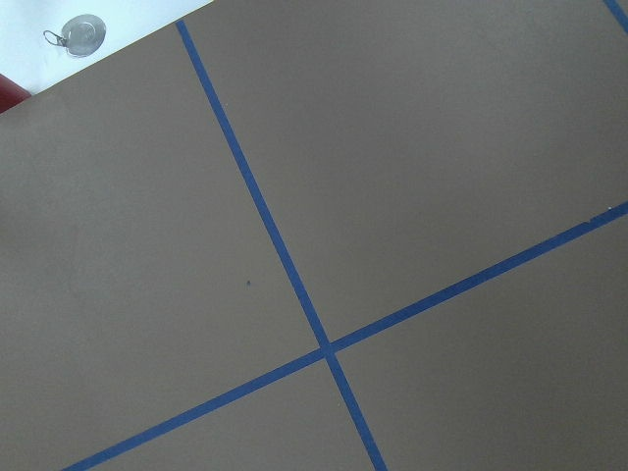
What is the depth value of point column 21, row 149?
515mm
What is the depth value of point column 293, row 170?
466mm
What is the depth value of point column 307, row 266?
448mm
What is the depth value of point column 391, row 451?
410mm
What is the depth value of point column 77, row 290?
477mm
